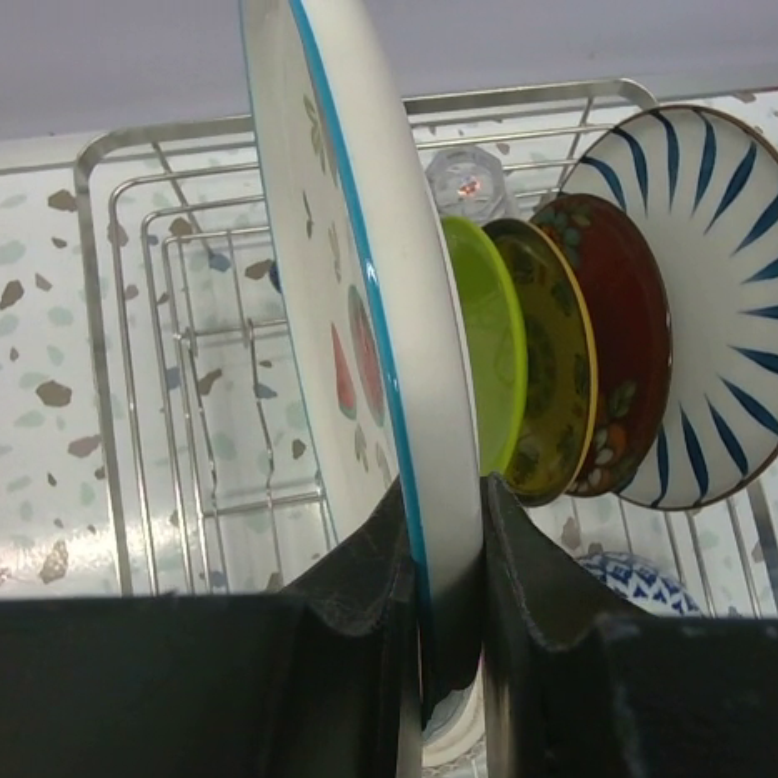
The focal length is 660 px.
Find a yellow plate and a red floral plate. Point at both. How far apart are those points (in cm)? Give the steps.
Yellow plate: pixel (563, 362), depth ≈ 32.3 cm
Red floral plate: pixel (603, 245), depth ≈ 32.3 cm
Difference in the image plane ≈ 6.1 cm
Depth difference = 32.3 − 32.3 = 0.0 cm
Distance = √(difference in the image plane² + depth difference²) = √(6.1² + 0.0²) = 6.1 cm
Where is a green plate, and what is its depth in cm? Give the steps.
Pixel: (492, 315)
Edges: (475, 226), (511, 455)
Size in the image = √((511 − 475)² + (455 − 226)²) = 232 px
Real size ≈ 10.9 cm
Depth = focal length × real size / size in the image = 660 × 10.9 / 232 = 31.0 cm
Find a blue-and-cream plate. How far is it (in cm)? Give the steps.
Pixel: (722, 212)
Edges: (672, 106), (742, 487)
Size in the image = √((742 − 672)² + (487 − 106)²) = 387 px
Real size ≈ 18.4 cm
Depth = focal length × real size / size in the image = 660 × 18.4 / 387 = 31.4 cm
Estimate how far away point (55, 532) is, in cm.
38.8
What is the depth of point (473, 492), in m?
0.095
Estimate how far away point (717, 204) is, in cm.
30.4
